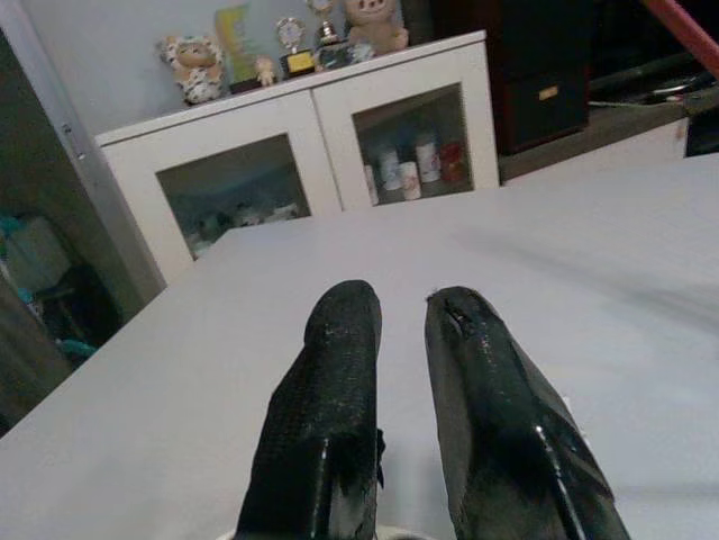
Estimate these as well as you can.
In this image, pixel <385, 142> is behind pixel <465, 344> by roughly 99.1 cm.
In this image, pixel <153, 234> is behind pixel <326, 341> by roughly 80.4 cm.
In this image, pixel <367, 126> is behind pixel <371, 370> by roughly 92.0 cm.
From where the picture was taken, pixel <457, 126> is about 103.2 cm away.
Pixel <153, 234> and pixel <326, 341> sit about 90.0 cm from each other.
